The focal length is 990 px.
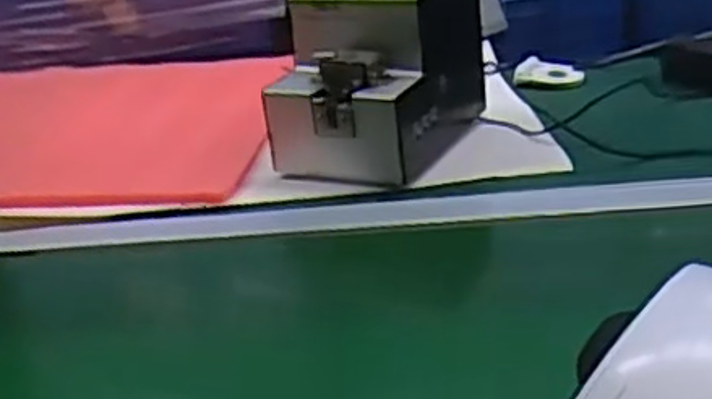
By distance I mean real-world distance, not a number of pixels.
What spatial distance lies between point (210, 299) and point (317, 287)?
150 mm

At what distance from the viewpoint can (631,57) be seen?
103.8 centimetres

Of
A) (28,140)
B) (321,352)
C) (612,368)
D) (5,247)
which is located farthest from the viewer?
(321,352)

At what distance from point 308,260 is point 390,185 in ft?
1.920

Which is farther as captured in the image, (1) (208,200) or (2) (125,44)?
(2) (125,44)

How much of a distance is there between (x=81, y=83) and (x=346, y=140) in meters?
0.408

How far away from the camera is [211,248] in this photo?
1.360 meters

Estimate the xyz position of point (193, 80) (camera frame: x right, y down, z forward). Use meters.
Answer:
(-0.173, -0.128, 1.064)

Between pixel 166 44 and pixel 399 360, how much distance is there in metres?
0.528

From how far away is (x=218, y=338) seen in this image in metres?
1.387

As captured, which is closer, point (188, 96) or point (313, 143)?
point (313, 143)

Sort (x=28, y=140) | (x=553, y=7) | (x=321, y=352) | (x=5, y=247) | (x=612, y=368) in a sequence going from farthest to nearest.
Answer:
(x=321, y=352) → (x=553, y=7) → (x=28, y=140) → (x=5, y=247) → (x=612, y=368)

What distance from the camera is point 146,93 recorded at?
1064 millimetres

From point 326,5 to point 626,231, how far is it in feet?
1.990

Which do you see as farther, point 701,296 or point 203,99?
point 203,99

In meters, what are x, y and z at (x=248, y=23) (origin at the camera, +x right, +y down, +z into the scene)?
(-0.126, -0.207, 1.168)

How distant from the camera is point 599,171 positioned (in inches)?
31.61

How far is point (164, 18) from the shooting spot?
3.893 ft

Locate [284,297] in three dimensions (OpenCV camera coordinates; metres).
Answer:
(-0.100, 0.137, 1.388)

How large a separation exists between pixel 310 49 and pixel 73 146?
321mm

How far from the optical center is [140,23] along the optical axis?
1.188m

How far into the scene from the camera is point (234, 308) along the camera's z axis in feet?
4.566

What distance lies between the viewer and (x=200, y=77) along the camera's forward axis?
1068mm
